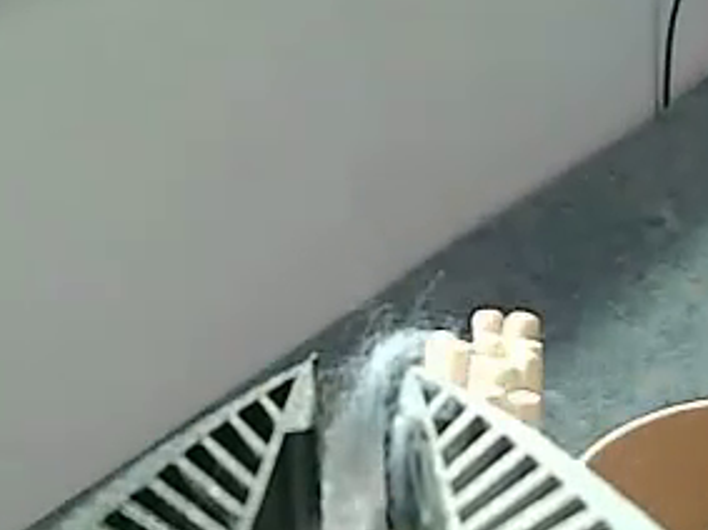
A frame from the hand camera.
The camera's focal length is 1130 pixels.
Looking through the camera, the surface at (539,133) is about 0.601 meters away.
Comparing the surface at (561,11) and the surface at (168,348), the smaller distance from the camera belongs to the surface at (168,348).
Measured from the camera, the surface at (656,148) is 0.629 meters away.
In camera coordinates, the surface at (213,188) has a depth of 0.476 meters.
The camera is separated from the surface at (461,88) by 0.552 meters.
